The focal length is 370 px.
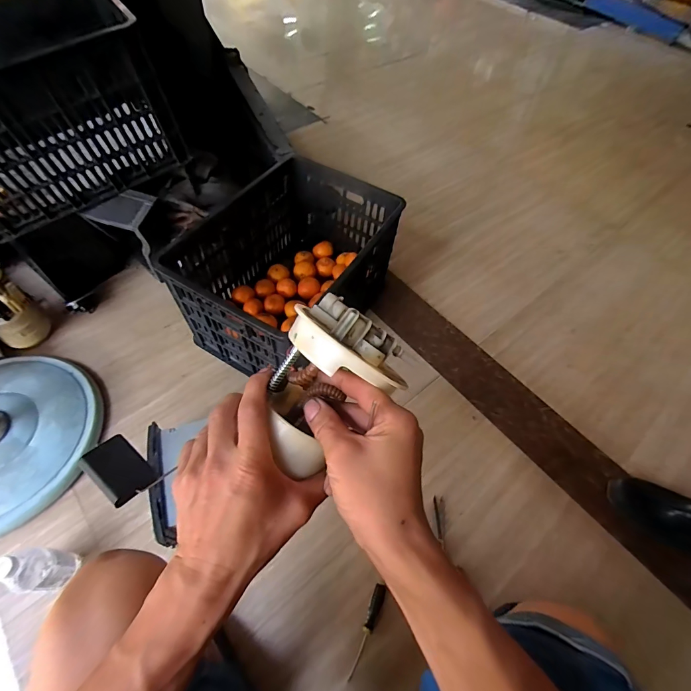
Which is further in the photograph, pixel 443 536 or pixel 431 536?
pixel 443 536

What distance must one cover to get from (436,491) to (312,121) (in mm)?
1490

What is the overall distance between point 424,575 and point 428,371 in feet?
2.38

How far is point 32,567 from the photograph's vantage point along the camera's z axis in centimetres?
62.0

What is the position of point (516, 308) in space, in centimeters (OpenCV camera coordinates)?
(49.9, -10.8, 107.6)

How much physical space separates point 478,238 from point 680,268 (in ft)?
2.09

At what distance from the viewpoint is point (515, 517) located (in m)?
0.75

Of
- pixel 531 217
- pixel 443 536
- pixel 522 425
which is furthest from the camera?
pixel 531 217

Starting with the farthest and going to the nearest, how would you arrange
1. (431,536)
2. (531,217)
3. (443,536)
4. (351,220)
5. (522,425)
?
1. (531,217)
2. (351,220)
3. (522,425)
4. (443,536)
5. (431,536)

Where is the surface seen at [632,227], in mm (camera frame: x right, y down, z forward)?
(990, -407, 1267)

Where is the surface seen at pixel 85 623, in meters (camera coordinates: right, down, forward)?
(-0.204, 0.218, 0.289)

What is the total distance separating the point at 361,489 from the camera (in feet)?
0.82

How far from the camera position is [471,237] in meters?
1.24

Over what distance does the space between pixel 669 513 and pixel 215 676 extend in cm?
83.5

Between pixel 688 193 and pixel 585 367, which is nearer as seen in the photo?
pixel 585 367

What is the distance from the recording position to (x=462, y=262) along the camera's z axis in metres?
1.18

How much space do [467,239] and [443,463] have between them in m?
0.77

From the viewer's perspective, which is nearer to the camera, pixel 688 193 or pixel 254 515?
pixel 254 515

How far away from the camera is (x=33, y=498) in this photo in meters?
0.70

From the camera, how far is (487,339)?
1.01 meters

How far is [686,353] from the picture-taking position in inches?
39.57

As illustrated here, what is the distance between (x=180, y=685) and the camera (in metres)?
0.24

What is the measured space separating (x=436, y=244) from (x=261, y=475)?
42.67 inches
